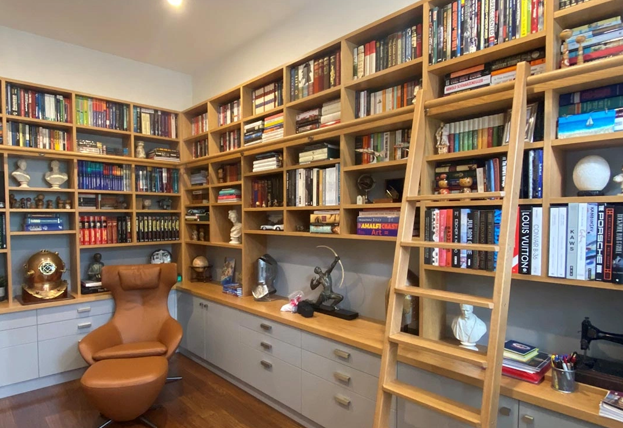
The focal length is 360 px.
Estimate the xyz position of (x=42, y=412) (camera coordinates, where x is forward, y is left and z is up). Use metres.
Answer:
(2.45, 2.07, -1.53)

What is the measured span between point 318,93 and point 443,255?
145 cm

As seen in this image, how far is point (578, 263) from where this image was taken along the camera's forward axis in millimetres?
1620

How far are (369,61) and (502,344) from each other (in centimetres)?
184

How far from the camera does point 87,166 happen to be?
11.1ft

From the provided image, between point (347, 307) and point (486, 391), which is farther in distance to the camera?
point (347, 307)

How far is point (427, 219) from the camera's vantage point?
80.0 inches

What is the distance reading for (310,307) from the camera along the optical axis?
2583mm

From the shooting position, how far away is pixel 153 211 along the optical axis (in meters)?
3.79

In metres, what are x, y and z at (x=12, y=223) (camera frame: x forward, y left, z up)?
(3.02, 2.77, -0.09)

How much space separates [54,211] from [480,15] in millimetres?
3586

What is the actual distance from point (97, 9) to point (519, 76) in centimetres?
307

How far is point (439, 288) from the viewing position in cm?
217

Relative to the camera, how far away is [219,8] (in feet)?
9.69

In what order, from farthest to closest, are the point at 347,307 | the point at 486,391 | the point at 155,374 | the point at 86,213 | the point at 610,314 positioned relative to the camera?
the point at 86,213 > the point at 347,307 > the point at 155,374 > the point at 610,314 > the point at 486,391

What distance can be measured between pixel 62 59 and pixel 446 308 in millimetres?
4058

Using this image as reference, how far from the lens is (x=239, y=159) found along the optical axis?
3.45 m

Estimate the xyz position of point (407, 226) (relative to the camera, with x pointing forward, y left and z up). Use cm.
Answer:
(186, -47, -7)

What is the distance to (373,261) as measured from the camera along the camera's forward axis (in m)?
2.61

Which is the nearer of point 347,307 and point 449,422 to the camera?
point 449,422

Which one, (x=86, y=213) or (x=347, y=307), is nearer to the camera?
(x=347, y=307)

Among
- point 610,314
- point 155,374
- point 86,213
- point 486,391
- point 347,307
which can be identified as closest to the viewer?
point 486,391

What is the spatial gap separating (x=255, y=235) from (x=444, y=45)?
2.07m
